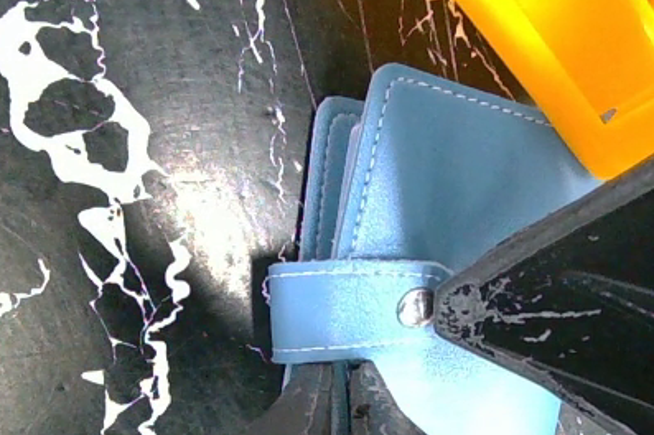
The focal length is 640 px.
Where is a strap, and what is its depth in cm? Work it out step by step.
Position in the image: (335, 308)
Edge pixels: (358, 260), (363, 357)
Apparent span = sqrt((363 - 358)^2 + (357 - 260)^2) = 97 px
True span: about 2.1 cm
Distance from the camera = focal length * true span / apparent span = 640 * 2.1 / 97 = 13.9 cm
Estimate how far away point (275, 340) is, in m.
0.14
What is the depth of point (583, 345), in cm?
11.7
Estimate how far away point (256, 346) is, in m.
0.15
